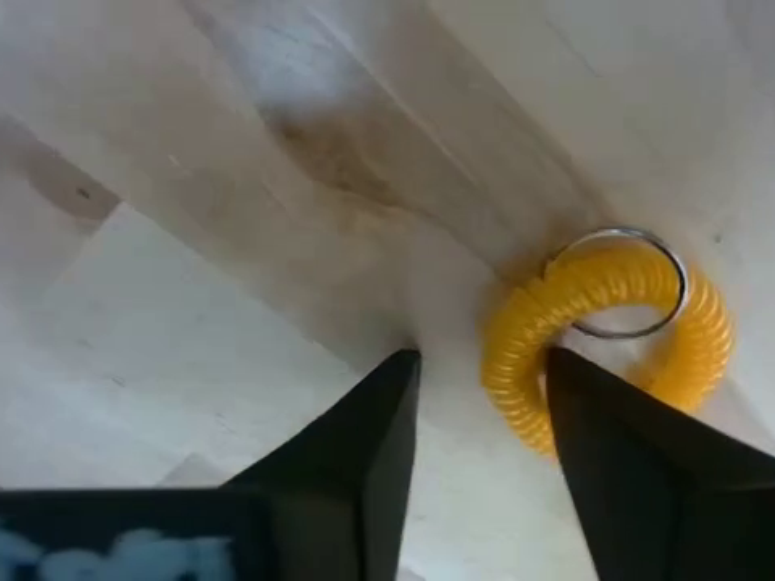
In end-effector coordinates, the vertical delta from the gripper's pointing axis to the orange spring keychain @ (604,330) is 0.011m up.
Measured sideways from the fingers, the position of the orange spring keychain @ (604,330) is 0.023m to the right.
The z-distance from the camera to the orange spring keychain @ (604,330) is 0.106m.
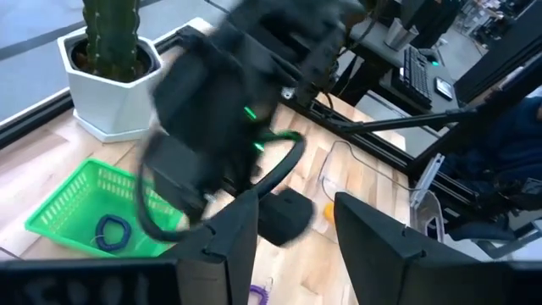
In end-effector coordinates, the vertical delta from the gripper's pointing axis to the green bin @ (94,213) is 0.157m down.
Measured sideways from the fingers, the position of the green bin @ (94,213) is 0.268m to the left.
The z-distance from the camera to the green bin @ (94,213) is 0.391m.
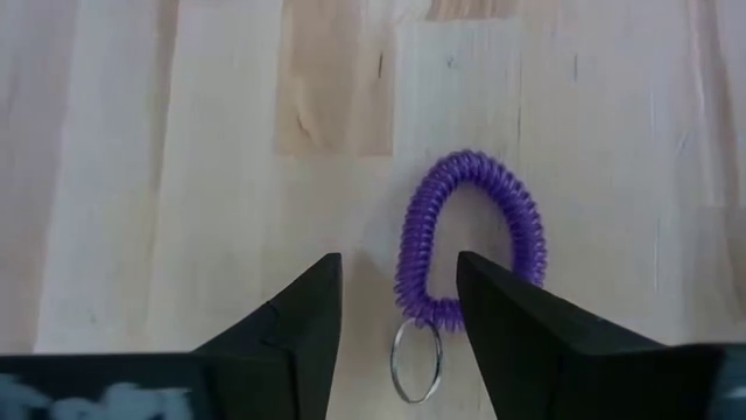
In end-effector coordinates, the vertical delta from the gripper's pointing axis to the purple spring keychain @ (467,228) is 0.006m up.
Measured sideways from the fingers, the position of the purple spring keychain @ (467,228) is 0.021m to the right.
The z-distance from the camera to the purple spring keychain @ (467,228) is 0.124m.
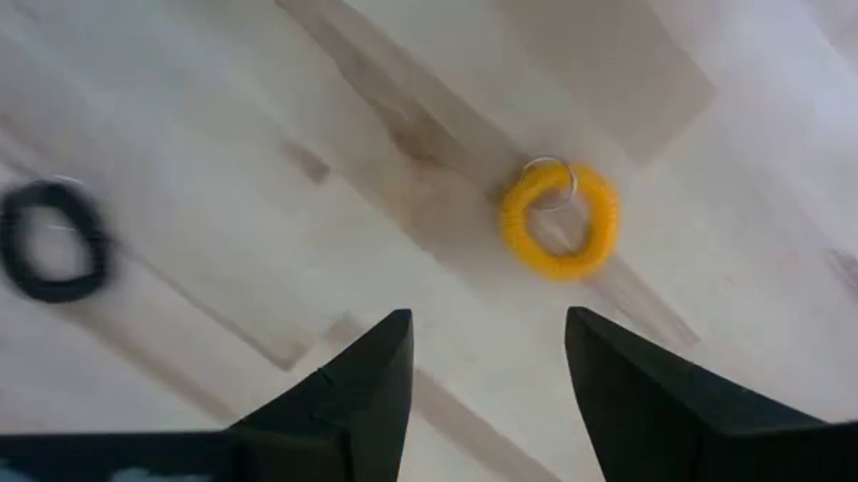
Measured sideways from the fingers, the position of the orange keychain @ (560,217) is 0.035m to the right.
The z-distance from the camera to the orange keychain @ (560,217) is 0.201m.
